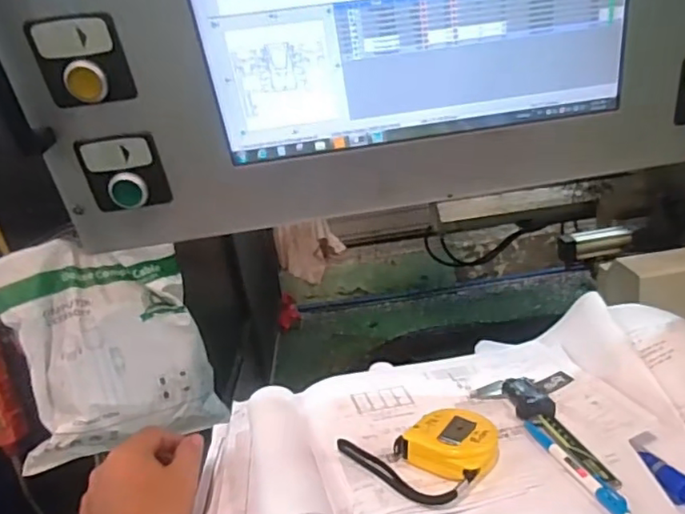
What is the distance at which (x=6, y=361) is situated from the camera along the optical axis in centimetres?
84.7

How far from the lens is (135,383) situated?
744mm

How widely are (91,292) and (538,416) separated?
1.783 feet

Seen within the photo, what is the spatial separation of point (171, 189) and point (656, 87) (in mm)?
430

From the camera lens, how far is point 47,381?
0.720 metres

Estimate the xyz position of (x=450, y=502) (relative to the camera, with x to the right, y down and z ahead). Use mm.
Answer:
(82, 185, 428)

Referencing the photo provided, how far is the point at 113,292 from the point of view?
0.770 m

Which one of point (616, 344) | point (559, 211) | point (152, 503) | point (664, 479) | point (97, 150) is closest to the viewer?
point (664, 479)

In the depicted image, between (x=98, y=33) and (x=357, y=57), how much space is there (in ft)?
0.610

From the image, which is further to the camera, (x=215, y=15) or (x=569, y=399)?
(x=569, y=399)

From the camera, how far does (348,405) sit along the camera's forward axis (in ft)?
1.844

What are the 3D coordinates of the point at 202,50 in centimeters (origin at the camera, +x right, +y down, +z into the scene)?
(-10.2, -15.3, 48.8)

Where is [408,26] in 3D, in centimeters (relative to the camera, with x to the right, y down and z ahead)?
(5.5, -18.0, 48.8)

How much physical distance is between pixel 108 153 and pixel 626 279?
138.3 centimetres

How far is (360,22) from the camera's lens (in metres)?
0.486

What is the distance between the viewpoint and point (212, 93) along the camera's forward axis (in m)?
0.503

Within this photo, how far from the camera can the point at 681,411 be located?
0.506 m

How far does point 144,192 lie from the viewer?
51.9 cm

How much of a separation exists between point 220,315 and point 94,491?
2042mm

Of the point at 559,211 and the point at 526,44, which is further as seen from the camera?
the point at 559,211

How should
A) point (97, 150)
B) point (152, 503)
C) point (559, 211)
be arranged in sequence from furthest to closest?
point (559, 211)
point (97, 150)
point (152, 503)

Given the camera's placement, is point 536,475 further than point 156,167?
No

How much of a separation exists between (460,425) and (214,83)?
335mm
